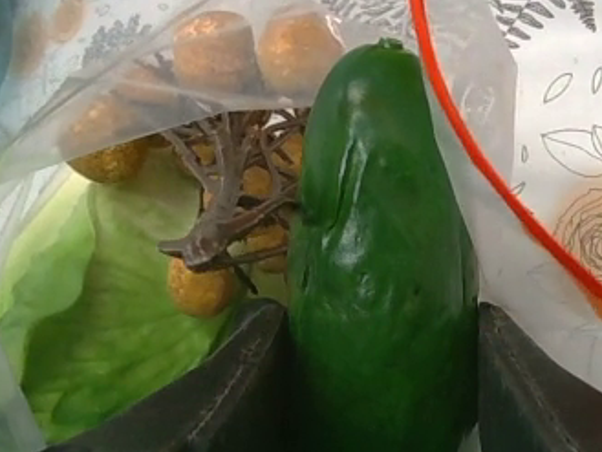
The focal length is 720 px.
Q: What's the depth of the dark-green cucumber at (x=381, y=180) in this frame?
A: 12 centimetres
Q: How far is the point at (x=515, y=440) from where the picture was taken?
A: 10 centimetres
Q: What's the camera's distance to the point at (x=551, y=365)?
A: 11 centimetres
Q: How far is the point at (x=427, y=189) from me, looking through this camera?
A: 12 centimetres
